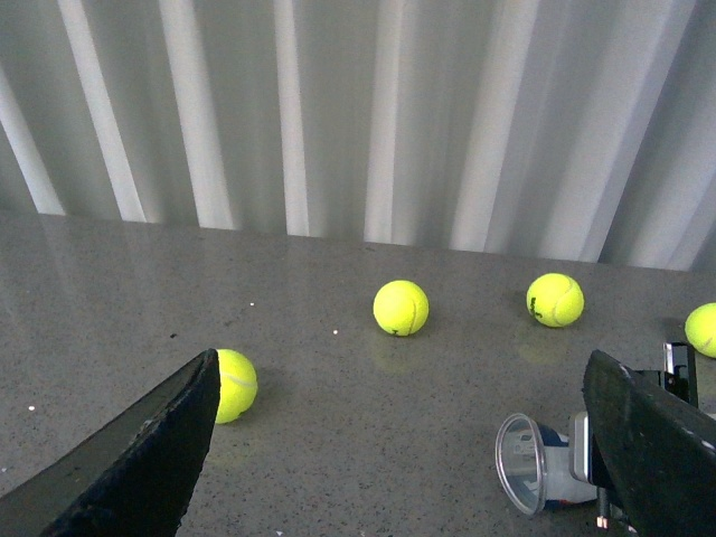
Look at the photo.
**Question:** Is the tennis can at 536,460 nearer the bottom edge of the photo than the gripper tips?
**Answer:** Yes.

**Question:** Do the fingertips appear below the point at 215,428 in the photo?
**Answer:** No.

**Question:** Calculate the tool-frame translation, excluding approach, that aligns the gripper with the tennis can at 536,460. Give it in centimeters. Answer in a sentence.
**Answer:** To line the gripper up with the tennis can at 536,460 in its own frame, it should move 12.5 cm to the right and 21.7 cm down.

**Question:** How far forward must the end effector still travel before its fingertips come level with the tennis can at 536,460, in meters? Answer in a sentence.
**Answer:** The approach-axis offset between the TCP and the tennis can at 536,460 is 0.140 m.

